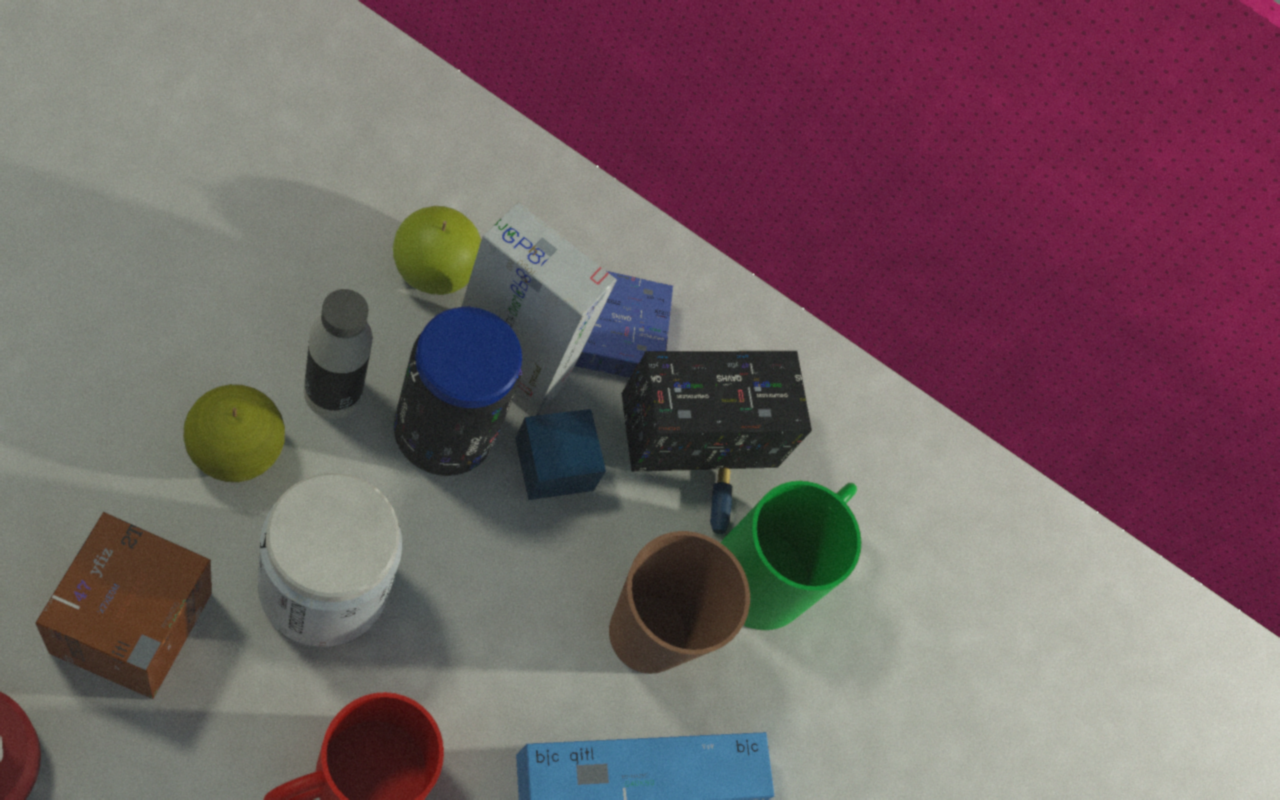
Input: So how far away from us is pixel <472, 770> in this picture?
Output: 97.3 cm or so.
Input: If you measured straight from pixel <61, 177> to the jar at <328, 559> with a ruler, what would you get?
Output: Somewhere around 40.1 cm.
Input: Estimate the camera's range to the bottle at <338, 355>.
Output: It's roughly 96.2 cm from the lens.
